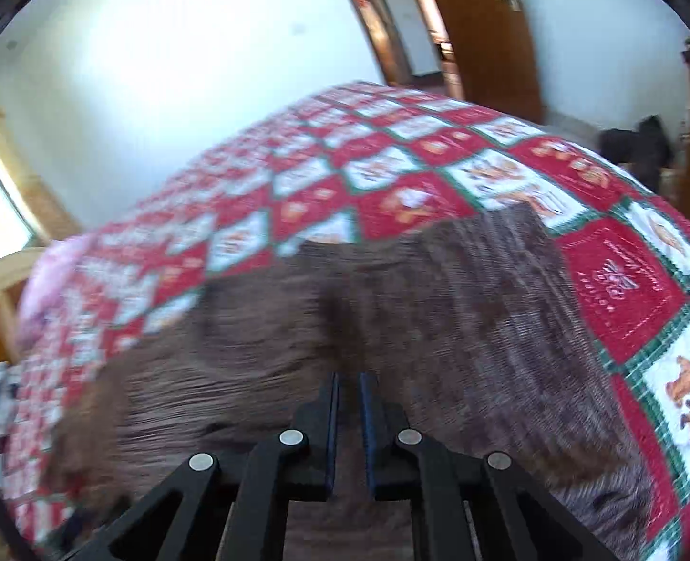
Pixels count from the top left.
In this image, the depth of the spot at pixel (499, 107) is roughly 71.6 in.
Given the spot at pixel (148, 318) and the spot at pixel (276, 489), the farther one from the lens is the spot at pixel (148, 318).
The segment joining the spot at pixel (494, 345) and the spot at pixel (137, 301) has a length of 16.9 in.
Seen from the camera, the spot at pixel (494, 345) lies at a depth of 5.3 in.
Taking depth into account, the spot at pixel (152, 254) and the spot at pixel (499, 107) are 98.4 in apart.
